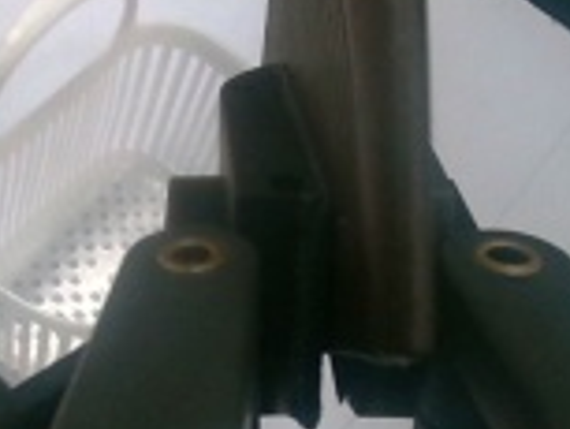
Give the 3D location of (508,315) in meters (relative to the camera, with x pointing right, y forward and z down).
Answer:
(0.020, 0.075, 0.009)

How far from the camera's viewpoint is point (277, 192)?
88 mm

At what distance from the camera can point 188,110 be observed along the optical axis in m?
0.352

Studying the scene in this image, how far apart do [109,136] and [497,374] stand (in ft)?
1.035

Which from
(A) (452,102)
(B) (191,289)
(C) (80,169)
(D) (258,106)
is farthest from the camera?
(A) (452,102)

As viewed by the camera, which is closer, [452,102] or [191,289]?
[191,289]

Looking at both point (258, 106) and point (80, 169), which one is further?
point (80, 169)

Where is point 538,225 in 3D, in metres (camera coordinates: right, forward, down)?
(0.143, 0.464, 0.006)

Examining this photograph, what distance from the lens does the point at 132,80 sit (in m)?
0.336

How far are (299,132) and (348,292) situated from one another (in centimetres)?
2.5

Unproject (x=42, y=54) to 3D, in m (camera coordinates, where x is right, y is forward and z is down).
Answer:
(-0.124, 0.409, -0.082)

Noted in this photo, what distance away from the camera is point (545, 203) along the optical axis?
0.475 m

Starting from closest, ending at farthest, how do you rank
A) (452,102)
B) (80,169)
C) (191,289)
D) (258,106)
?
(191,289) < (258,106) < (80,169) < (452,102)

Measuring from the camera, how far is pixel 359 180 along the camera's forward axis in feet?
0.270

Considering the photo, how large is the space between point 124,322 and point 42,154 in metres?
0.256

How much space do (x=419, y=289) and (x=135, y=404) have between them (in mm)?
32

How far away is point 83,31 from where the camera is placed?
0.427 metres

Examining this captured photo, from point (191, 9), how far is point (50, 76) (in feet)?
0.326

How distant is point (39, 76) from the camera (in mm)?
402

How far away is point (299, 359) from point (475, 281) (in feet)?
0.071

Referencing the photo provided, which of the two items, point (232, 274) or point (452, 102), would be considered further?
point (452, 102)

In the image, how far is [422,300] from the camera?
81mm

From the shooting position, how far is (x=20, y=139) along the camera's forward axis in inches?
11.18
